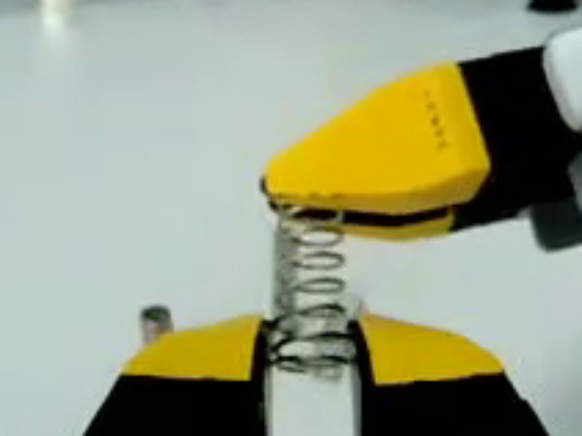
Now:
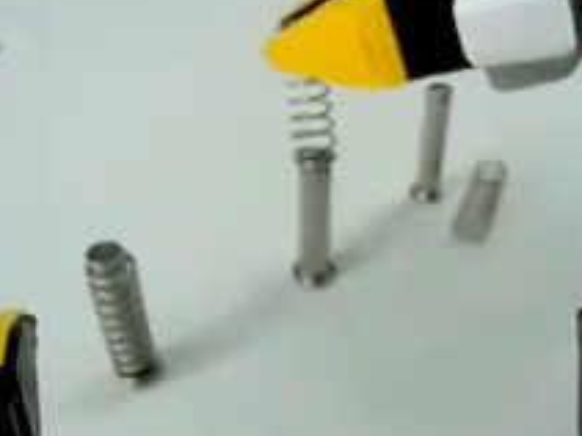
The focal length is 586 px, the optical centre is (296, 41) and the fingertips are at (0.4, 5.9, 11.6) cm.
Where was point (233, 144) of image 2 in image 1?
[94, 285]
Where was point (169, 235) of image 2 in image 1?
[28, 382]
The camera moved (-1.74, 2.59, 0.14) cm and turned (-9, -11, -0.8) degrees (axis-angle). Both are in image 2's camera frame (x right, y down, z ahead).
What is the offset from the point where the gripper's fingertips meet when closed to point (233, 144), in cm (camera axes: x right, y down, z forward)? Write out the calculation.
Match in image 1: (94, 285)
Lens distortion: too large to triangulate
Depth by eye ~ 31.7 cm
Right of the camera ~ -3.5 cm
Down from the camera ~ 5.7 cm
From the fingertips = (right, down, depth) - fingertips = (-3.5, 5.7, 31.7) - (0.4, 5.9, 11.6) = (-3.9, -0.2, 20.1) cm
Would closing now pinch that exact spot? no
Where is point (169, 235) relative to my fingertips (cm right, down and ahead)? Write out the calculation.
Match in image 1: (28, 382)
Lens distortion: too large to triangulate
Depth by eye ~ 24.5 cm
Right of the camera ~ -5.6 cm
Down from the camera ~ 8.6 cm
From the fingertips = (right, down, depth) - fingertips = (-5.6, 8.6, 24.5) - (0.4, 5.9, 11.6) = (-6.0, 2.7, 12.9) cm
Would closing now pinch that exact spot? no
